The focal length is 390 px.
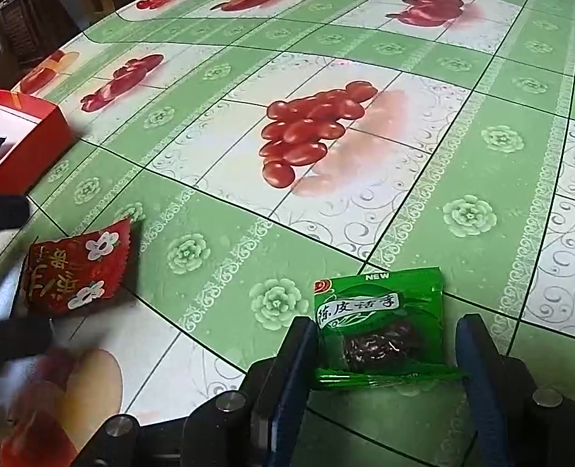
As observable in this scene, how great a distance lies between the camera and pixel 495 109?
7.37 inches

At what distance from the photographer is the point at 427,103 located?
198mm

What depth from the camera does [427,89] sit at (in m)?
0.21

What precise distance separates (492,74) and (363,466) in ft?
0.76

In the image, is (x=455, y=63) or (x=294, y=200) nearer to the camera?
(x=294, y=200)

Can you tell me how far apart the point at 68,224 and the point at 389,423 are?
19.3 centimetres

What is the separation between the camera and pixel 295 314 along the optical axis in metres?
0.14

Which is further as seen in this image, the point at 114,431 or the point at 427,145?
the point at 427,145

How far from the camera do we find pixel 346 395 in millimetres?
115

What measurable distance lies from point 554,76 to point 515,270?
0.551 feet

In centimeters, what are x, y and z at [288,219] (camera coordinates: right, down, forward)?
(0.0, -0.6, 16.5)

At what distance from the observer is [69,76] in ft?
1.20

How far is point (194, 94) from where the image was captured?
0.835ft

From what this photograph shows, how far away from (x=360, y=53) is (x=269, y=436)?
0.25m

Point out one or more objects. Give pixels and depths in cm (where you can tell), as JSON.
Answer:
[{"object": "red snack packet", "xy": [78, 266], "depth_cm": 16.6}, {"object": "red box", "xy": [31, 125]}, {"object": "green snack packet", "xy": [379, 329], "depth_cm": 10.9}, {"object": "table", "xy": [499, 144], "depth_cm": 16.9}]

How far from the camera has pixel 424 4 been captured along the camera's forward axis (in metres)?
0.30

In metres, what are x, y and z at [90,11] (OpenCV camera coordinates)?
(-1.283, -1.284, 1.867)

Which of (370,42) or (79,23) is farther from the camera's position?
(79,23)
